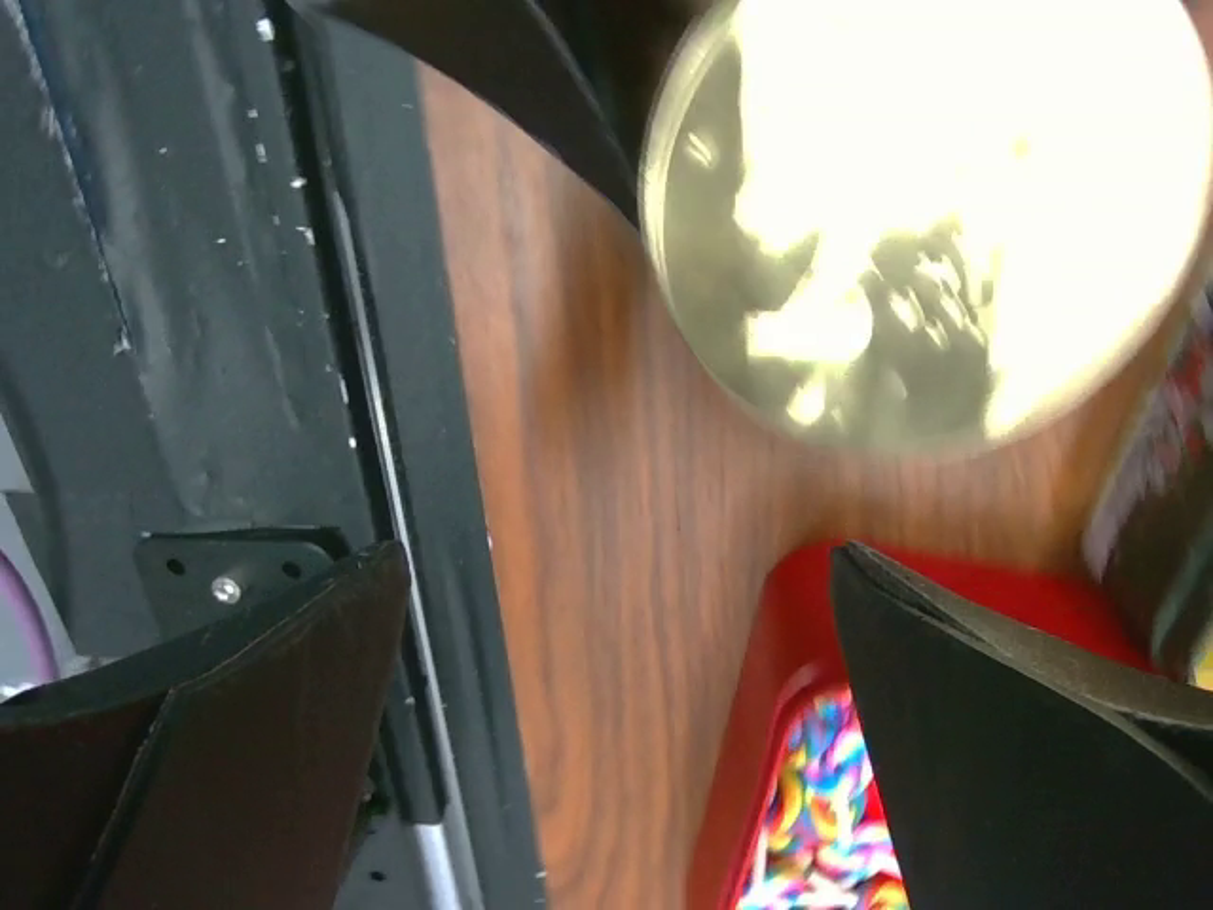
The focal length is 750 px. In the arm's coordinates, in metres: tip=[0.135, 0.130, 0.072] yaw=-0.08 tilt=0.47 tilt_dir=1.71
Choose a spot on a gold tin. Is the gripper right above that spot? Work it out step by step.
Gold tin: pixel (929, 209)
Spot straight below the gripper: (643, 437)
Offset right in the image ≈ 0.050 m
Offset up in the image ≈ 0.067 m
Image right, in the arm's axes = (cos(yaw), sin(yaw)) = (cos(-0.08), sin(-0.08)) = (0.997, -0.080)
Image up, in the arm's axes = (-sin(yaw), cos(yaw)) = (0.080, 0.997)
Move = offset right × image right + offset up × image up = 0.050 × (0.997, -0.080) + 0.067 × (0.080, 0.997) = (0.055, 0.063) m
New position = tip + move = (0.135, 0.130) + (0.055, 0.063) = (0.190, 0.193) m
Length of the move = √(0.055² + 0.063²) = 0.084 m
Lined up (within 0.02 m)? 0.084 ≥ 0.02, so no
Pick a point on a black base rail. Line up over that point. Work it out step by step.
Black base rail: pixel (361, 380)
Spot straight below the gripper: (643, 437)
Offset right in the image ≈ -0.082 m
Offset up in the image ≈ 0.013 m
Image right, in the arm's axes = (cos(yaw), sin(yaw)) = (cos(-0.08), sin(-0.08)) = (0.997, -0.080)
Image up, in the arm's axes = (-sin(yaw), cos(yaw)) = (0.080, 0.997)
Move = offset right × image right + offset up × image up = -0.082 × (0.997, -0.080) + 0.013 × (0.080, 0.997) = (-0.081, 0.020) m
New position = tip + move = (0.135, 0.130) + (-0.081, 0.020) = (0.054, 0.150) m
Length of the move = √((-0.081)² + 0.020²) = 0.083 m
Lined up already (within 0.02 m)? 0.083 ≥ 0.02, so no
